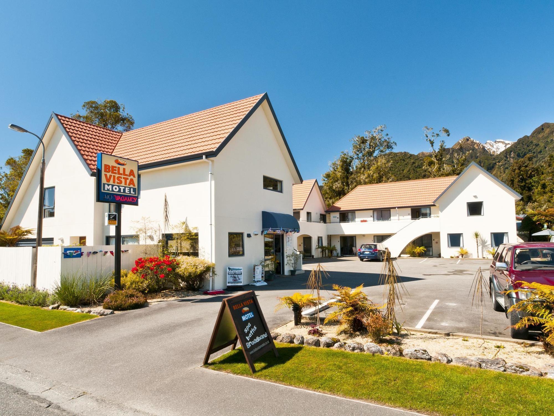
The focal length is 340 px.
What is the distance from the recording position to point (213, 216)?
1491 centimetres

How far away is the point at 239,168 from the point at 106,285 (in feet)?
25.4

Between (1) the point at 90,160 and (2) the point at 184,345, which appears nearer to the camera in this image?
(2) the point at 184,345

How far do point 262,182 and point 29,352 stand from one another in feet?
42.5

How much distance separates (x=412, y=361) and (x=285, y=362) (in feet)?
7.54

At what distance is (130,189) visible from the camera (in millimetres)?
13523

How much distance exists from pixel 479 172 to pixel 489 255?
7.82 meters

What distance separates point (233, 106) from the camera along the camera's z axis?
18.9m

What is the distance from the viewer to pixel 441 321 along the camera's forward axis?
30.2ft

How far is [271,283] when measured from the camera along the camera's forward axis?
17.2 metres

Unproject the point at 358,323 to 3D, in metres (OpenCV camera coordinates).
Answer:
(1.91, 2.70, 8.05)

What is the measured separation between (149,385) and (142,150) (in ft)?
50.3

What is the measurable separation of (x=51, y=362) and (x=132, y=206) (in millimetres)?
11433

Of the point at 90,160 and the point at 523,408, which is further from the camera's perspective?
the point at 90,160

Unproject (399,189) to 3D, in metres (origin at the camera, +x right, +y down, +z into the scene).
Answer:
(14.20, -2.16, 40.06)

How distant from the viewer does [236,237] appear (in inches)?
644

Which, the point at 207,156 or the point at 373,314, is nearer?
the point at 373,314

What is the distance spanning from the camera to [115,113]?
37719 mm

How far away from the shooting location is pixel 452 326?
8641mm

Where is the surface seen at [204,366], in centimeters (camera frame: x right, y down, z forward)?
(-134, 292, 635)

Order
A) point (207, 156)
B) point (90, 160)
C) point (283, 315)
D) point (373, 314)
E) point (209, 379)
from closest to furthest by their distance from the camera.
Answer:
point (209, 379) → point (373, 314) → point (283, 315) → point (207, 156) → point (90, 160)

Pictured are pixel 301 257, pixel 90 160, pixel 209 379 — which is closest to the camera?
pixel 209 379

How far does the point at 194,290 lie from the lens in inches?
584
